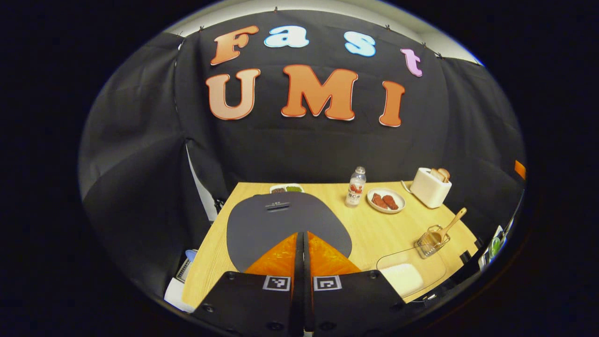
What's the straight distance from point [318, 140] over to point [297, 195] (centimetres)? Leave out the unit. 45
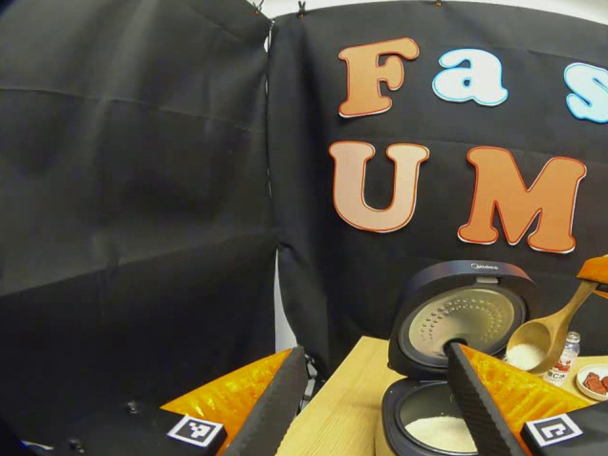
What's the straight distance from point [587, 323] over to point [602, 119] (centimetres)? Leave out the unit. 70
